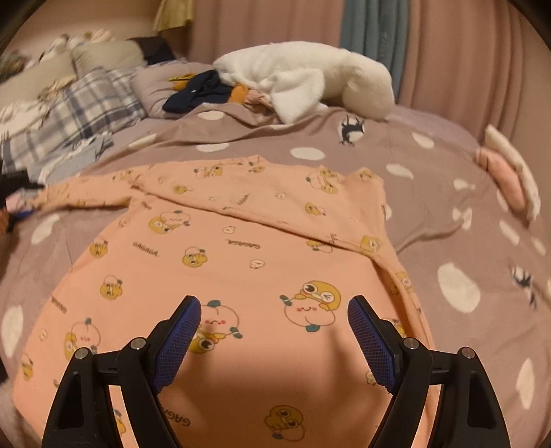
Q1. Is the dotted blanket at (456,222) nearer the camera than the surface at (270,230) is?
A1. No

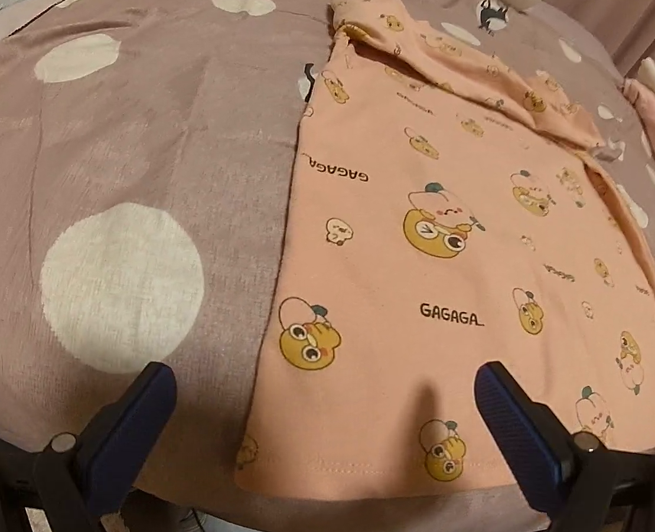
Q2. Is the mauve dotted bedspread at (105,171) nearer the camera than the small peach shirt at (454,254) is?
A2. Yes

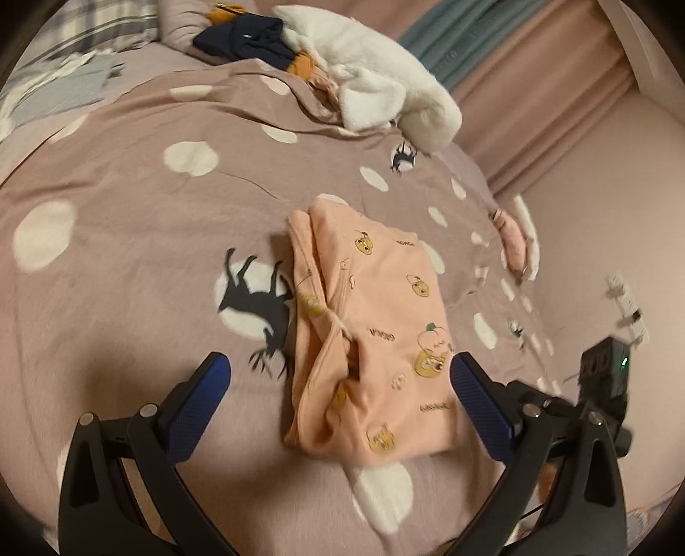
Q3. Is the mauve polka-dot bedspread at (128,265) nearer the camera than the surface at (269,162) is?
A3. Yes

